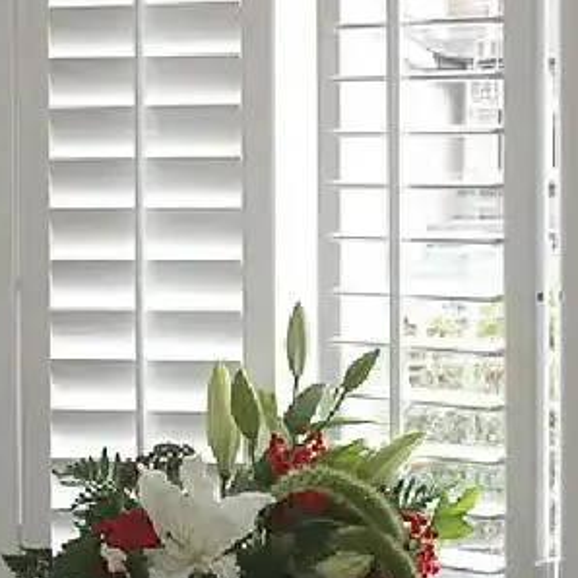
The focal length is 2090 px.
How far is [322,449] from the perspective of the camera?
206 centimetres

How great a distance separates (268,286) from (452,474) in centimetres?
27

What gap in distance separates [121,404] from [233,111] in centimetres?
33

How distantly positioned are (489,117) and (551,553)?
0.44 meters

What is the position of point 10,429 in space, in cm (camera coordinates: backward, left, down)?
(-224, 30, 15)

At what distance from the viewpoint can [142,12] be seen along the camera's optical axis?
2175 millimetres

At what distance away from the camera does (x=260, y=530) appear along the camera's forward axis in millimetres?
1987

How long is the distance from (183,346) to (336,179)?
0.24 meters

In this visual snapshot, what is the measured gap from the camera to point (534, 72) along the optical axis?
2.05m

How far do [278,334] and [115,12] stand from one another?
38 cm

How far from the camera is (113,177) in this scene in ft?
7.22

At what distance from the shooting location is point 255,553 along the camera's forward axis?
1.96 m

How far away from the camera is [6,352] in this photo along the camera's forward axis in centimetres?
223

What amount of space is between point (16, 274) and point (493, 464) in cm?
55

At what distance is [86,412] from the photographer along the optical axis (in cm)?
222

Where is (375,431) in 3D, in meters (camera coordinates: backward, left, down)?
(-2.17, -0.09, 0.15)

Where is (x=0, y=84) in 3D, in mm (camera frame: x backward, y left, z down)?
(-2217, 308, -218)

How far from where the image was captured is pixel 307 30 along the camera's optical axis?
222cm
